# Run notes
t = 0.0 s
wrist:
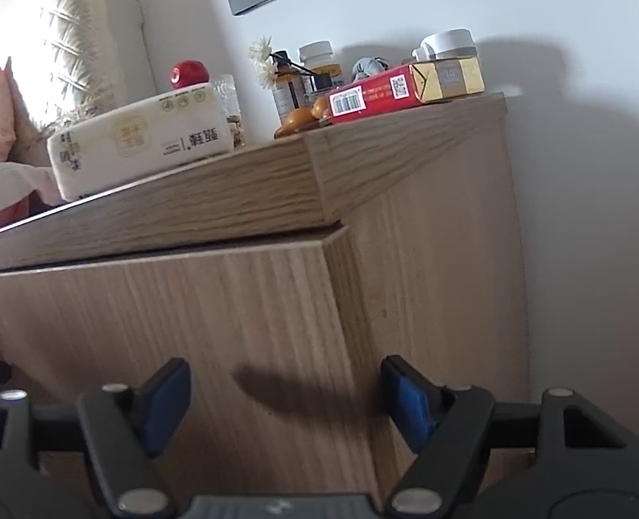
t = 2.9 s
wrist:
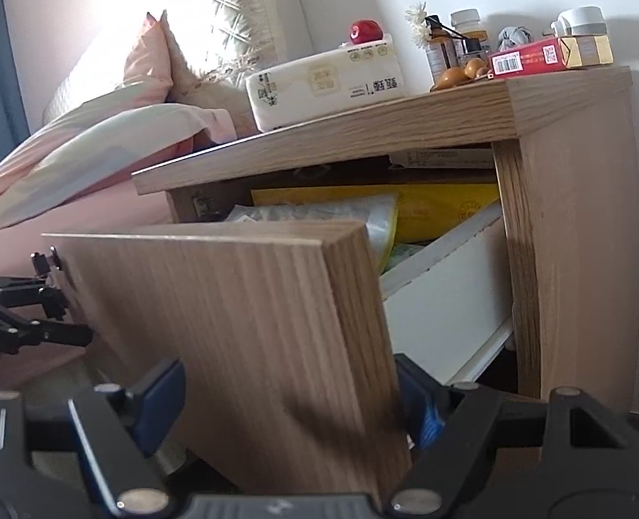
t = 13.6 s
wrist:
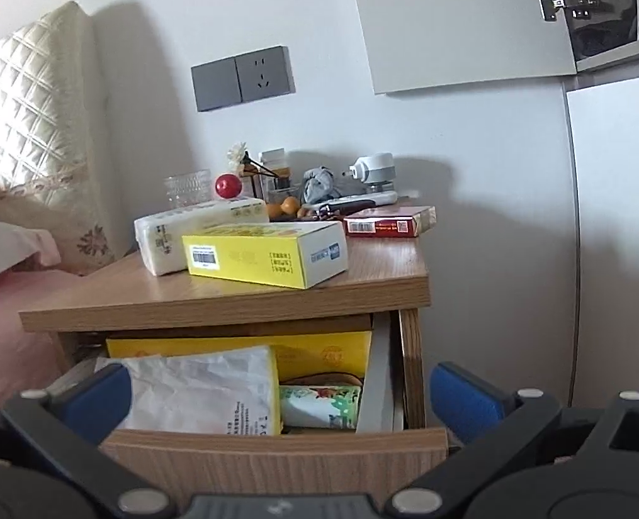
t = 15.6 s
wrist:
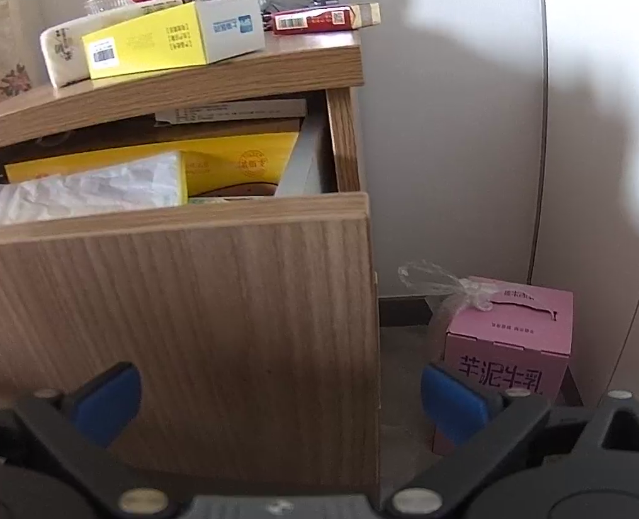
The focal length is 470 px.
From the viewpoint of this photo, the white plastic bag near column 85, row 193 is 34 cm away.
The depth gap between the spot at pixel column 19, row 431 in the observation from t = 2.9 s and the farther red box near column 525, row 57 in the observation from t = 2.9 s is 22 cm.
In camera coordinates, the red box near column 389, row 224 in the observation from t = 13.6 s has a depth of 47 cm.
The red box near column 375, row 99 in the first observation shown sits 25 cm from the camera.
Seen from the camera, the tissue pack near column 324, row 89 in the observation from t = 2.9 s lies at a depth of 39 cm.
